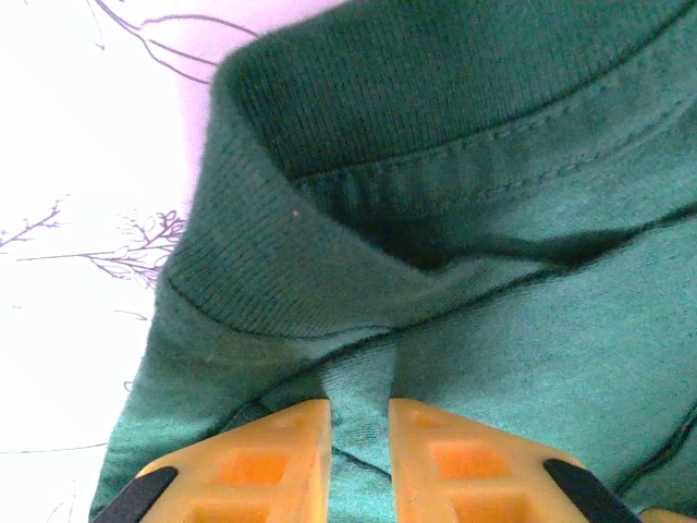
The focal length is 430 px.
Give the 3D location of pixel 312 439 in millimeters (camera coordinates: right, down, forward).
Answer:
(-7, 30, 72)

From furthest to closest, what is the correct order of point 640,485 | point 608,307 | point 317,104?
point 640,485 > point 608,307 > point 317,104

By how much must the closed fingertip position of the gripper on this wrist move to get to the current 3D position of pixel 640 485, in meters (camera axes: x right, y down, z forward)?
(0.087, 0.034, 0.036)

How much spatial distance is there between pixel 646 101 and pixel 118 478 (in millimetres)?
123

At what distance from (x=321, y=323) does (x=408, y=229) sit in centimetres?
1.9

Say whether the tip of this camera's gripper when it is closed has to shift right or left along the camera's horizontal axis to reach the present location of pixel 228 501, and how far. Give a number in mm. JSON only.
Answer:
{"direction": "left", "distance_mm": 19}

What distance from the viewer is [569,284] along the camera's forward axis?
7.2 centimetres

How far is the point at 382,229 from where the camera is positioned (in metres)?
0.064

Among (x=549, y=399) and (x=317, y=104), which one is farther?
(x=549, y=399)

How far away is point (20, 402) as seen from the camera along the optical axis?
0.087 m

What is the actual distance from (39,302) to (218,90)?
0.180ft

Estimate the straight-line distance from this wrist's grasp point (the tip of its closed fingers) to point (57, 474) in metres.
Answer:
0.076

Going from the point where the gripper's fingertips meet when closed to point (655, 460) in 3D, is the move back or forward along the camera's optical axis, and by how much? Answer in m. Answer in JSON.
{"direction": "forward", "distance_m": 0.029}

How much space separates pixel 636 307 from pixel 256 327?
6.9 centimetres

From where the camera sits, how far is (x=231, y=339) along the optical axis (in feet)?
0.200

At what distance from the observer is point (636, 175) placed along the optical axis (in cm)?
6.4

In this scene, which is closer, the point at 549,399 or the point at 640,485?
the point at 549,399

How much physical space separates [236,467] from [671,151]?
0.085m

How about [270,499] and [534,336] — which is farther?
[534,336]

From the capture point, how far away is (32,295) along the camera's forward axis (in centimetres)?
7.4

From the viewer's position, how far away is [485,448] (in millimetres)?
70

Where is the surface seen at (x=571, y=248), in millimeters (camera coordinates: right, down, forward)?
(36, -2, 70)

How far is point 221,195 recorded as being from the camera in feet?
0.166

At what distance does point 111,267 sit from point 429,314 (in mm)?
56

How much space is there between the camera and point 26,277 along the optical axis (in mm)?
72

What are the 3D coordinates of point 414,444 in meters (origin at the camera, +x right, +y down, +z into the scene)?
(0.010, 0.030, 0.070)

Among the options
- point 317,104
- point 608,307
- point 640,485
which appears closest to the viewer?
point 317,104
